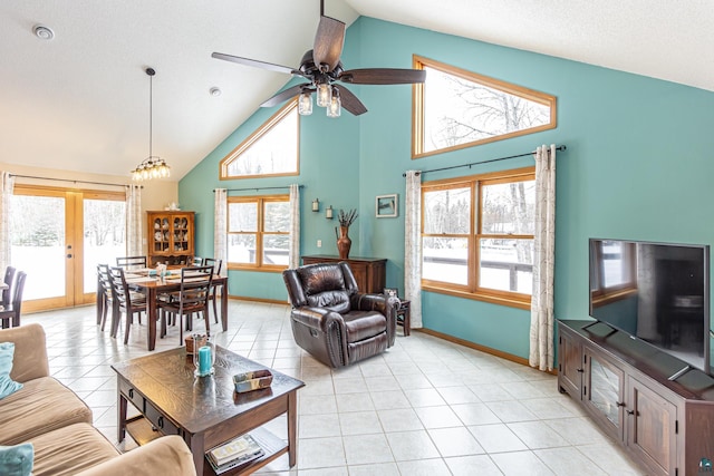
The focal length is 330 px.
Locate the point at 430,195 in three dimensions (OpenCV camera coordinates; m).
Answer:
(1.02, -0.59, 4.68)

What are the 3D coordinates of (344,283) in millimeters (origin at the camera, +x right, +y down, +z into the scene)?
(-166, 591, 4316)

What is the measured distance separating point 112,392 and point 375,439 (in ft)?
7.63

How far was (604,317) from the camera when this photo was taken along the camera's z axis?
2.59 metres

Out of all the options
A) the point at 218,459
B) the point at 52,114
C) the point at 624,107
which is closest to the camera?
the point at 218,459

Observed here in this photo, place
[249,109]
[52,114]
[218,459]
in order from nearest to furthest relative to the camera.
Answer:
[218,459] → [52,114] → [249,109]

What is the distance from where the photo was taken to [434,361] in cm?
370

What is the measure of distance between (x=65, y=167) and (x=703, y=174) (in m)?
8.26

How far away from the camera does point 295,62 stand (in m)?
5.72

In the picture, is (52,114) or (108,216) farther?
(108,216)

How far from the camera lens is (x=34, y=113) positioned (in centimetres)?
465

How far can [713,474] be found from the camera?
5.51ft

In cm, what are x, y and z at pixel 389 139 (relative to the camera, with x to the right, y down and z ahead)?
(50, -149, 508)

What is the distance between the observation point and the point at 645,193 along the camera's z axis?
2691mm

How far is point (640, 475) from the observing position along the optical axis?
200 cm

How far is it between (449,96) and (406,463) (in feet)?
13.8

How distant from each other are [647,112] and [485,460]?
2.89 meters

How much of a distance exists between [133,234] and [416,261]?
5.55 meters

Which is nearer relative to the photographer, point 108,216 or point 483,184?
point 483,184

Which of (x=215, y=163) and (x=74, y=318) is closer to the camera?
(x=74, y=318)

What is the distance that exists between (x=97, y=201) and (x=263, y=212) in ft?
10.0

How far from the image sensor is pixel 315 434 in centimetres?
238

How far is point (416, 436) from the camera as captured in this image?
2.37 m
